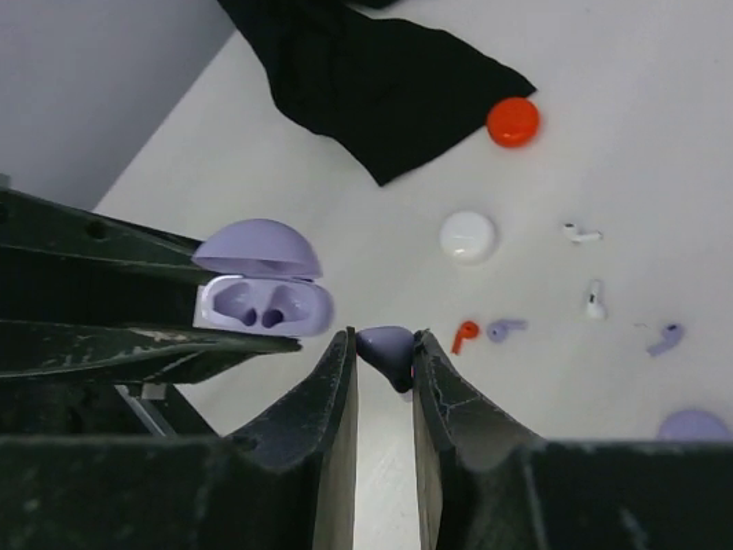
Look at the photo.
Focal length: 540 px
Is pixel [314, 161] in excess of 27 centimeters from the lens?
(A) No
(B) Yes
(B)
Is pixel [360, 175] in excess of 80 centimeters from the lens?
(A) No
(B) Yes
(A)
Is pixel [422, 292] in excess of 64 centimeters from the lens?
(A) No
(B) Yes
(A)
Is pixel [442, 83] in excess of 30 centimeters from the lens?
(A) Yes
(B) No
(A)
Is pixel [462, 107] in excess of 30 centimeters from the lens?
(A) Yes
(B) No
(A)
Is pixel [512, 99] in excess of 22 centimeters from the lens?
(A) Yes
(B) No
(A)
